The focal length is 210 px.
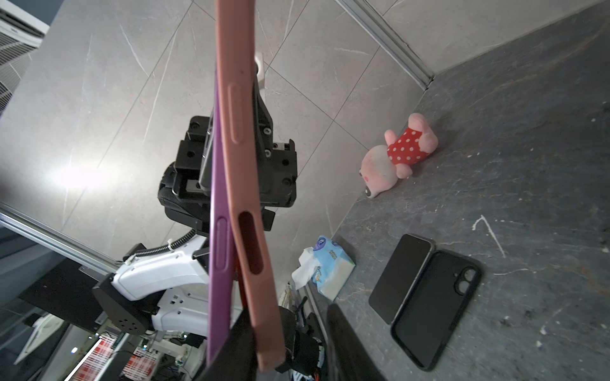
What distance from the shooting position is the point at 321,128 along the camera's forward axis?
697mm

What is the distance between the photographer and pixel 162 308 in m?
0.381

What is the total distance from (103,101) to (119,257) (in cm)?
42.1

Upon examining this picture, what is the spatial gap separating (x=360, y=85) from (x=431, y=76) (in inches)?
8.69

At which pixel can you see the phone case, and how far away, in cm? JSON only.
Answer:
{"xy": [241, 109], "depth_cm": 7.0}

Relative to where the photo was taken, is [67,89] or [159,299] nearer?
[159,299]

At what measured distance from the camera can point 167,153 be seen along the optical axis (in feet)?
2.036

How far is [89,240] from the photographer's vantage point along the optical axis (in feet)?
2.040

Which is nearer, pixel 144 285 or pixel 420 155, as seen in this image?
pixel 144 285

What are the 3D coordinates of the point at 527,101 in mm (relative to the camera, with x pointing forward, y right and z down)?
(352, 386, -138)

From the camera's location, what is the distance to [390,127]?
727 mm

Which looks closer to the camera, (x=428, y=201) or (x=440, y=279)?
(x=440, y=279)

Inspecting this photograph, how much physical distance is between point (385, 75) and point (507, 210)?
1.811 feet

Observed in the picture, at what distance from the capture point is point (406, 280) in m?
0.363

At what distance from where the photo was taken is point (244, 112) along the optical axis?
0.230 feet

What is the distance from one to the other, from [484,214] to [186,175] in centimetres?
40.3

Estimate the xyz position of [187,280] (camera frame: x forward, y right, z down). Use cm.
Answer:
(30.4, -15.1, 11.9)

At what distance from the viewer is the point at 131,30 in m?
0.566
